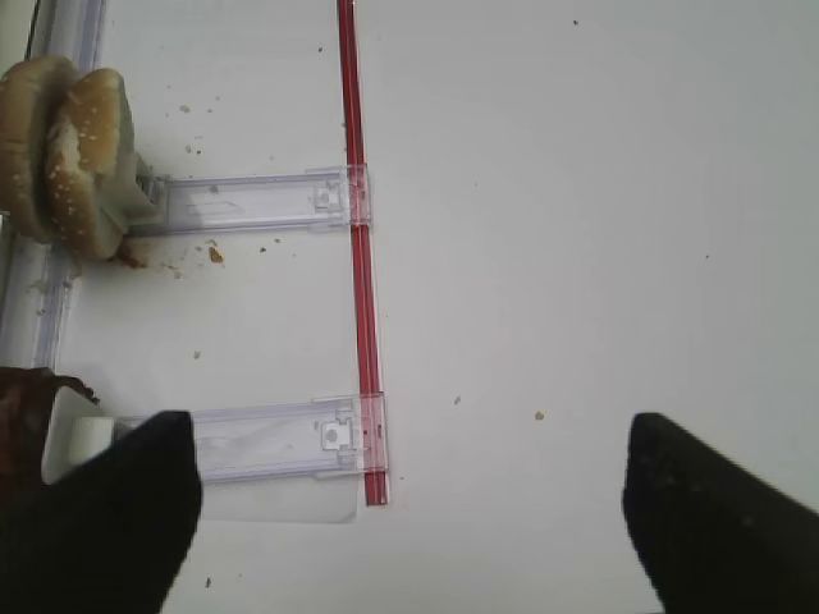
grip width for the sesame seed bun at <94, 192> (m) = 0.04
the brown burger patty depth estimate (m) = 0.26
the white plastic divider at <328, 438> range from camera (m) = 0.31
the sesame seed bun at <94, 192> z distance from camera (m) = 0.28
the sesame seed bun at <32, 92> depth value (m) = 0.27
